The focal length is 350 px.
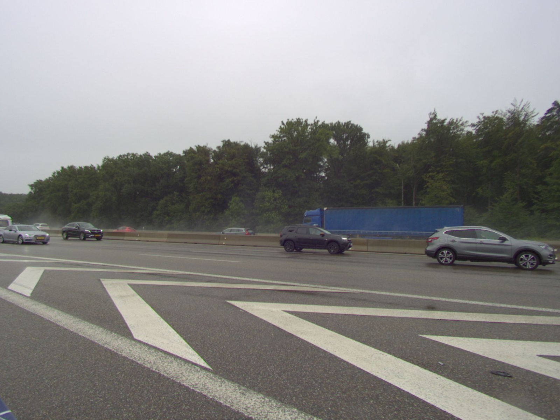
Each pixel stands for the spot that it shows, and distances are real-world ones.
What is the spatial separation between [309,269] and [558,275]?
8.05 m

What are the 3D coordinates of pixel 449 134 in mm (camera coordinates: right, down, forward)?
(36717, -15986, 79348)

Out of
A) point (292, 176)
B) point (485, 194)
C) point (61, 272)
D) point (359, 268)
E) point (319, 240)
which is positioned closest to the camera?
point (61, 272)

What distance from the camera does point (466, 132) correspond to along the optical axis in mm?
79155

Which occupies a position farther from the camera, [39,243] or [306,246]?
[39,243]

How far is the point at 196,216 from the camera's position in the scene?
77.9 metres

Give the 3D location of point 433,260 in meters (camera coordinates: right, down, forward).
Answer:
(6.59, 2.10, 15.68)

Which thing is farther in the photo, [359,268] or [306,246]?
[306,246]

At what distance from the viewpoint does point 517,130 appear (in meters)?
72.2

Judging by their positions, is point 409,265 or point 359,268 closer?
point 359,268

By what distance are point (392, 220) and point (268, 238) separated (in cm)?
1634

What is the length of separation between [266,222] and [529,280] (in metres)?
64.3

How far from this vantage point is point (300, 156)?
233 feet

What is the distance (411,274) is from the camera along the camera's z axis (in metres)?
10.8

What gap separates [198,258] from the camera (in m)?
15.4

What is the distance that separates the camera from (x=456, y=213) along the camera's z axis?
3458 cm

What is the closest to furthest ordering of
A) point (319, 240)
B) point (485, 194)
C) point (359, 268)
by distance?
1. point (359, 268)
2. point (319, 240)
3. point (485, 194)

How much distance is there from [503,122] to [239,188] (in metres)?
56.5

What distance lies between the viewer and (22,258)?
13.4 m

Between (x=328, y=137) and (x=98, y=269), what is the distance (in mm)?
63668

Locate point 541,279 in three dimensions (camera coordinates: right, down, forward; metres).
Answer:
(7.28, 1.88, 10.37)

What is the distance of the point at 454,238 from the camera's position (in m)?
14.7

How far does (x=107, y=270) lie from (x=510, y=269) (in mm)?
14197
